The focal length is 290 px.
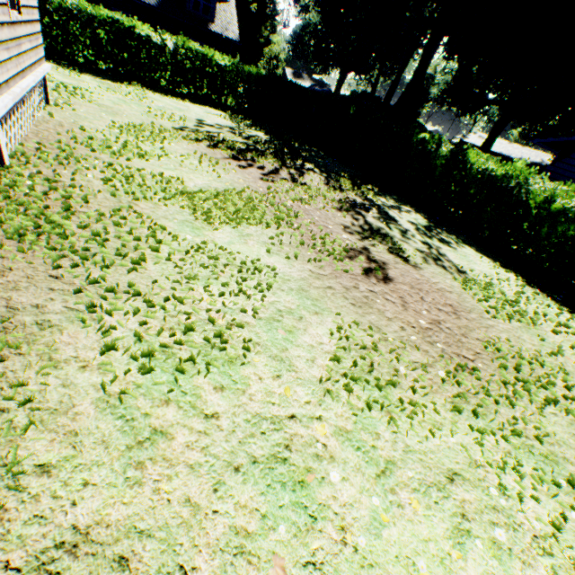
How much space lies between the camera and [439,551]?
216 centimetres

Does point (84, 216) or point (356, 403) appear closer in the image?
point (356, 403)

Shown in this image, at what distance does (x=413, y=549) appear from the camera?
212cm

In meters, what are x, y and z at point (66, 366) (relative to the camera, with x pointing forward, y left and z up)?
(2.37, 1.83, -0.65)

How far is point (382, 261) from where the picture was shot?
5922 millimetres

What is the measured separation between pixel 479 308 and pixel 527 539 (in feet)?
12.5

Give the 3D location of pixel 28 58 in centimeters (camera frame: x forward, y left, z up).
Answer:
(587, 529, 467)

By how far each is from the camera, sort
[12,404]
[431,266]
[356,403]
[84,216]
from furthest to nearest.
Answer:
[431,266] > [84,216] > [356,403] > [12,404]

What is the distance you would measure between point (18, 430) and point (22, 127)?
23.6 ft

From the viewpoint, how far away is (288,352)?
128 inches

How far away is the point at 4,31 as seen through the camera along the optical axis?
4.57 meters

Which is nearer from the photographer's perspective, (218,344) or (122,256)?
(218,344)

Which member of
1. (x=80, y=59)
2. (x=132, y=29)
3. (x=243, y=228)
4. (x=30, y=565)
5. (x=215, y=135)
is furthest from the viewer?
(x=80, y=59)

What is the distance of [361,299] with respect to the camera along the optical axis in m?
4.52

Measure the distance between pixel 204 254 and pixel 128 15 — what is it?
25.6 meters

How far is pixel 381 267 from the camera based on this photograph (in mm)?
5695

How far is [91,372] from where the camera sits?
2.38 m

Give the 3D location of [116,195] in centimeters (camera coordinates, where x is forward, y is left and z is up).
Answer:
(472, 281, 151)

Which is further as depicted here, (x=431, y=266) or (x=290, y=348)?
(x=431, y=266)

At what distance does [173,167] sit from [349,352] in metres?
5.88

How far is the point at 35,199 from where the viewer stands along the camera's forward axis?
3.96 m

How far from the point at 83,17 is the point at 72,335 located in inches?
677

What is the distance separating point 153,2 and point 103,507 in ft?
93.2
